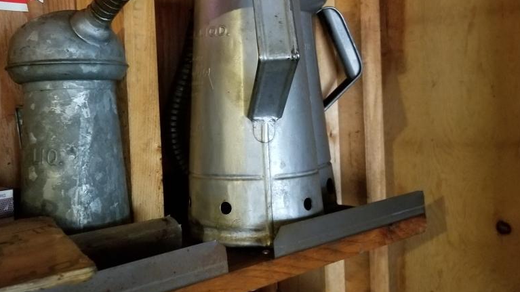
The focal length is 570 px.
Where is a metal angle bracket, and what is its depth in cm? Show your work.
Location: (347, 223)
Opposite edges: (273, 244), (424, 201)
Size in pixels = √((424 - 273)² + (244 - 201)²) = 157 px
True size ≈ 14.6 cm
Distance = focal length · true size / size in pixels = 570 · 14.6 / 157 = 53.0 cm
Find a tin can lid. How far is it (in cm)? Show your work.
Location: (62, 53)
Opposite edges: (8, 47), (125, 59)
Size in pixels = √((125 - 8)² + (59 - 47)²) = 118 px
True size ≈ 9.4 cm
Distance = focal length · true size / size in pixels = 570 · 9.4 / 118 = 45.4 cm
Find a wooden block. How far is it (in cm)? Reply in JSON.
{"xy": [6, 260], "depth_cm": 37.8}
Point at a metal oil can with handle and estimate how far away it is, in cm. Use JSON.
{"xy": [258, 91], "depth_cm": 48.0}
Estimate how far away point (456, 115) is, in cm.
68.3
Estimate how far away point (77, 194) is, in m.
0.47
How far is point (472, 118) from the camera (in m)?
0.67
